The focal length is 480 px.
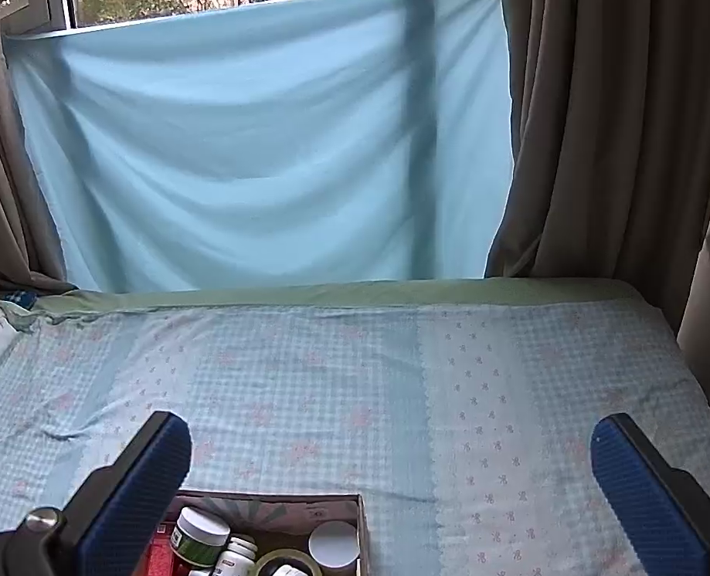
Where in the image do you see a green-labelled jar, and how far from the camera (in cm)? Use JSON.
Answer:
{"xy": [198, 534], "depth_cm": 51.1}

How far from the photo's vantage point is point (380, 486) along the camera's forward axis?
0.645 meters

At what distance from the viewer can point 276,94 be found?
1.013m

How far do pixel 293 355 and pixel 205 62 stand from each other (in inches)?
27.33

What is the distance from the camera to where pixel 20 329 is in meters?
0.979

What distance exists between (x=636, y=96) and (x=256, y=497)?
93.1 centimetres

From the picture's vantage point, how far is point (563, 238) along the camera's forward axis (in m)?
0.938

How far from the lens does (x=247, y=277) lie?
1.304m

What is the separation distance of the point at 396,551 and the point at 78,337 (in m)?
0.840

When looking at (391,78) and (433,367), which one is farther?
(391,78)

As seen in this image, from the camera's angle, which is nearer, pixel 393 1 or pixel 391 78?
pixel 393 1

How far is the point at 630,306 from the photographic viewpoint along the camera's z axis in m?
0.877

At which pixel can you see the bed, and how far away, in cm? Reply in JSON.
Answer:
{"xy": [465, 413], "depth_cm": 73.3}

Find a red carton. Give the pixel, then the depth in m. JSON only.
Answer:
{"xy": [160, 564], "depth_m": 0.518}

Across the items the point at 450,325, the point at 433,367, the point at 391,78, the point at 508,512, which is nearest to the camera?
the point at 508,512

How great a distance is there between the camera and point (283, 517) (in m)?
0.564

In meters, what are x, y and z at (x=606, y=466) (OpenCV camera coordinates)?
(0.062, 0.045, 0.101)

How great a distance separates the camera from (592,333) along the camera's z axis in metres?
0.826

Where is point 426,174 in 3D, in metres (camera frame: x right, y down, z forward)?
(0.170, -0.273, 1.107)

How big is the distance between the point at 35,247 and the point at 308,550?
1141 mm

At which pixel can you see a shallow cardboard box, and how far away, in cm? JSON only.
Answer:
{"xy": [362, 560], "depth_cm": 47.3}
